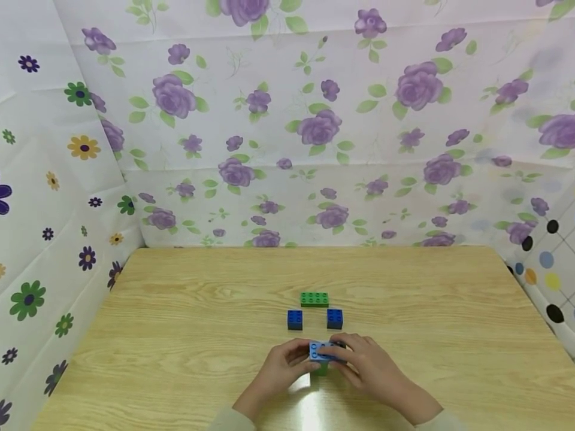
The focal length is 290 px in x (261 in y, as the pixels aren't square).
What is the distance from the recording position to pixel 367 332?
65.2 cm

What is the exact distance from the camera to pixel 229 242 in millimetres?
839

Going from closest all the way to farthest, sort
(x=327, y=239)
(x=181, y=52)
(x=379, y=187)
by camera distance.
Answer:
(x=181, y=52) → (x=379, y=187) → (x=327, y=239)

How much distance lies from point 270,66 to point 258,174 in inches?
9.87

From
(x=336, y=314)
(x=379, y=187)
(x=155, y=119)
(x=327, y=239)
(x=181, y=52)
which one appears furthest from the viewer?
(x=327, y=239)

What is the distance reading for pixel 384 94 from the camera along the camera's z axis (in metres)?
0.567

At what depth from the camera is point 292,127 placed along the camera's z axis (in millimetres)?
609

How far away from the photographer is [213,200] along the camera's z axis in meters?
0.732

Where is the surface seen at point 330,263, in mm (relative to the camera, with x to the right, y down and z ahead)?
(113, 141, 799)

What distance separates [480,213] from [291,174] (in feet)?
1.569

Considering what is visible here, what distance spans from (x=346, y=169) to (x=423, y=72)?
0.781 feet

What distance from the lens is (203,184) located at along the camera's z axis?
27.44 inches

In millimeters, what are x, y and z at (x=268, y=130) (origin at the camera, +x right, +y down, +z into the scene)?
(-40, -197, 612)

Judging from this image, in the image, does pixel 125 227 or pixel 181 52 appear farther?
pixel 125 227

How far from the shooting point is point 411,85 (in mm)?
555

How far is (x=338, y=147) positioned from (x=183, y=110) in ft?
1.089

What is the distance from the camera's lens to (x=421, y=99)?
1.864ft

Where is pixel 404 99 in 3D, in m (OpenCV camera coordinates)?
(0.216, -0.241, 0.572)

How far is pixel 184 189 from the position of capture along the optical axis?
0.696m

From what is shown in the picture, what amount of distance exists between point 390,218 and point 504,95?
34.7 centimetres

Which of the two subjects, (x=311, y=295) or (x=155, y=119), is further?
(x=311, y=295)

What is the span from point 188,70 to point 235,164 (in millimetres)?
225

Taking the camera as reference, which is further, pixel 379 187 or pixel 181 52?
pixel 379 187
